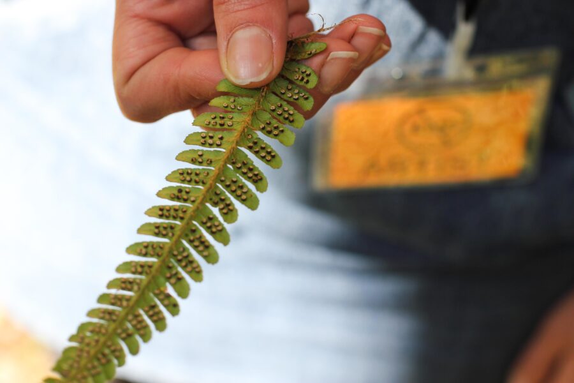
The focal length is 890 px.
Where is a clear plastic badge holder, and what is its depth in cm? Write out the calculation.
Position in the image: (441, 125)
Opposite edges: (314, 157), (550, 96)
Size in the image = sqrt((550 - 314)^2 + (157 - 96)^2) = 244 px
Real size: about 9.8 cm
Distance from the camera = focal length * real size / size in the image = 890 * 9.8 / 244 = 35.7 cm
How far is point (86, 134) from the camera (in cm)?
38.4
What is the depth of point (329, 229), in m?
0.403
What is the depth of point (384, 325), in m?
0.451
